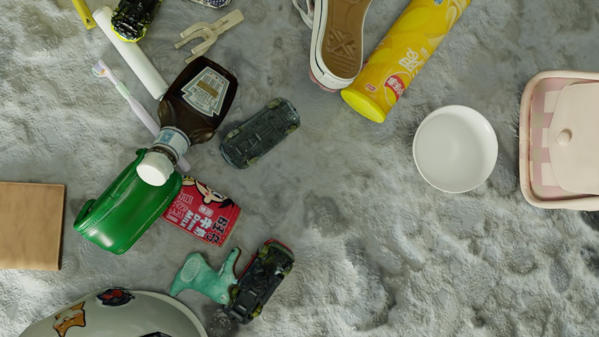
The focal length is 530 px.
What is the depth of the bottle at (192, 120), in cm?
65.1
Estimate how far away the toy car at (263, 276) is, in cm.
71.2
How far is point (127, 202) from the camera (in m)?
0.626
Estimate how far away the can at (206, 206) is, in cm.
69.5
